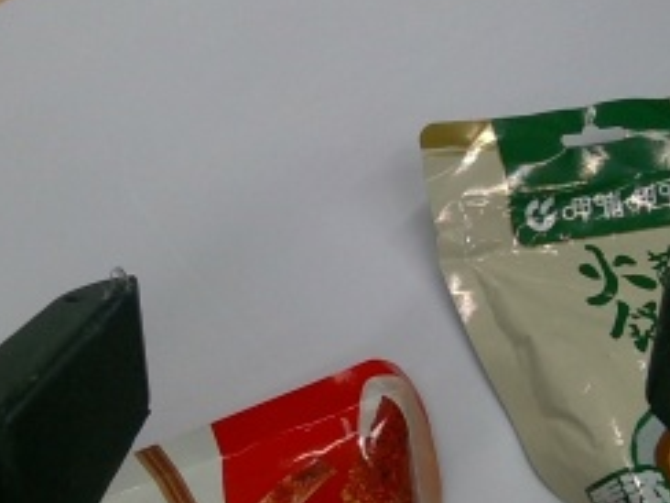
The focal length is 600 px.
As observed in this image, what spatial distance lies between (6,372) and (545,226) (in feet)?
0.605

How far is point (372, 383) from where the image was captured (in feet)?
0.560

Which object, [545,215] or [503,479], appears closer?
[503,479]

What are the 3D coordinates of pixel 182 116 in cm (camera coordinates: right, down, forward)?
(-7.0, -6.2, 27.6)

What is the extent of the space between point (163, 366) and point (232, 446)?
48 millimetres

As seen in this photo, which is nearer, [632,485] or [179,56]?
[632,485]

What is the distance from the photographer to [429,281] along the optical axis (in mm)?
211

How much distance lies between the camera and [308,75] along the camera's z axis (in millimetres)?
284

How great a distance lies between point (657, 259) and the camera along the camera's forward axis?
7.90 inches

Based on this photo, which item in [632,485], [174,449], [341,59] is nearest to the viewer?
[632,485]

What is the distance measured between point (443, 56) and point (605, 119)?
9.2cm

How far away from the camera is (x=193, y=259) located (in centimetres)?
22.6

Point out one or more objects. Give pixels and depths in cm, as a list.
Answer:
- beige-green pouch (605, 311): 18.6 cm

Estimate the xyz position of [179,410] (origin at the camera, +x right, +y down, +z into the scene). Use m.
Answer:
(-0.050, 0.051, 0.190)

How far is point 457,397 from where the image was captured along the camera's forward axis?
7.26 inches

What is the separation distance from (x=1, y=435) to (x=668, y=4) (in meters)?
0.334

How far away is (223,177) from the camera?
251 mm

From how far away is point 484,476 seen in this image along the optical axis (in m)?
0.169
